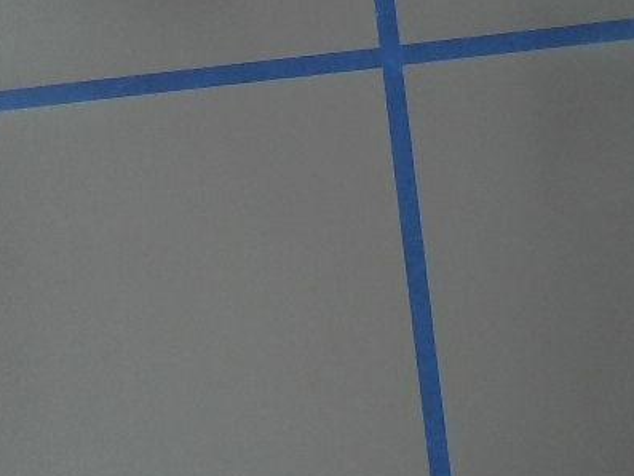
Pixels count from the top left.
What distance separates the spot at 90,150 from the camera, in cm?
36.7 centimetres
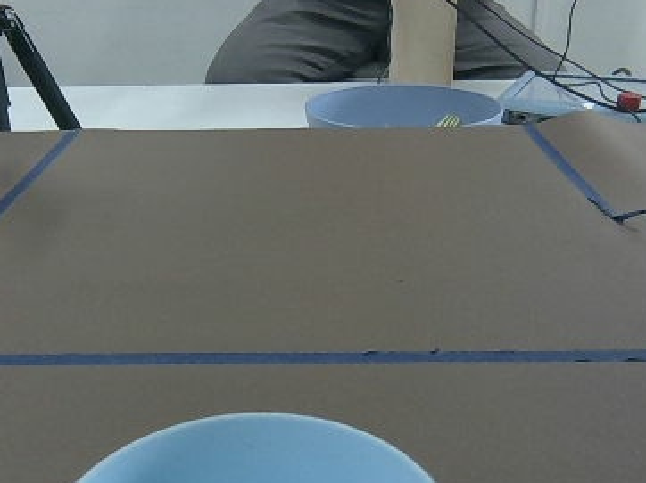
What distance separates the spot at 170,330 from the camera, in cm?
40.0 centimetres
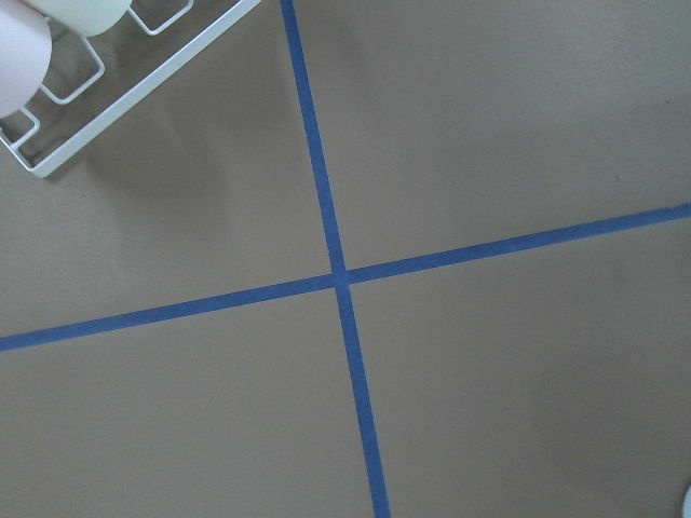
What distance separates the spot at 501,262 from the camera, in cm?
34.7 centimetres
